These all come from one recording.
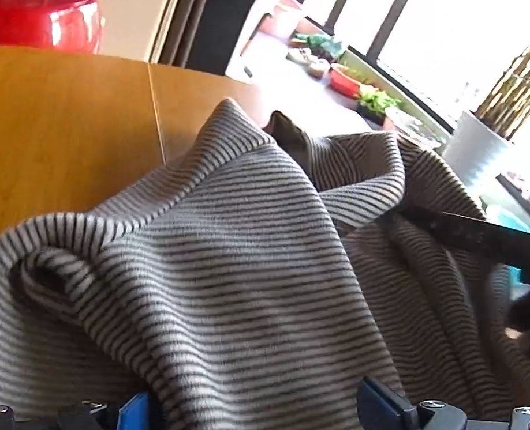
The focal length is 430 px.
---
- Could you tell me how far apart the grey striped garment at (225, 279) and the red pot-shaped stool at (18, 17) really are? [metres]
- 0.437 m
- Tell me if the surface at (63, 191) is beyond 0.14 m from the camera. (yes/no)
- yes
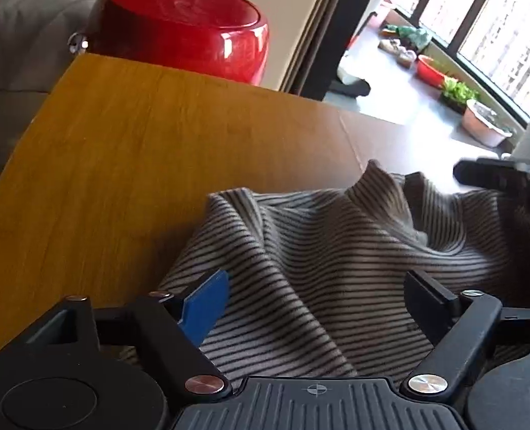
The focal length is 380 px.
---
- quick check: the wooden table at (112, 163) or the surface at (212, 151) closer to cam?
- the wooden table at (112, 163)
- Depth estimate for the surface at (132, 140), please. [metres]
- 0.258 m
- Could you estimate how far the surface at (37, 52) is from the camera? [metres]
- 0.613 m
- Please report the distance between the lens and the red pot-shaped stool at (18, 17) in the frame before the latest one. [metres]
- 0.397 m
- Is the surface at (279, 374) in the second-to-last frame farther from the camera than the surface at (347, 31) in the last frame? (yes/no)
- no
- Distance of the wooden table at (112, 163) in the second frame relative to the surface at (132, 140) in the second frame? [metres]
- 0.029 m
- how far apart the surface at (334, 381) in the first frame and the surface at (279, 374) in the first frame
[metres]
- 0.021 m
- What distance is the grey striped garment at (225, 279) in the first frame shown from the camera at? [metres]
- 0.160 m
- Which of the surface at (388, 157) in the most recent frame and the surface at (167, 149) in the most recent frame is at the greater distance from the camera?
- the surface at (388, 157) in the most recent frame
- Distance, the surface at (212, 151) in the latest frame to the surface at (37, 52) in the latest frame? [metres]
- 0.607 m
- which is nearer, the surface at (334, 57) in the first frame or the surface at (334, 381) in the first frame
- the surface at (334, 381) in the first frame
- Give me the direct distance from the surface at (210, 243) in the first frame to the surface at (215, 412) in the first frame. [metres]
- 0.068 m
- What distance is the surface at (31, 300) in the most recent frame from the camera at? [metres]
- 0.159 m
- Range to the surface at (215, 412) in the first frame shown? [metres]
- 0.121 m
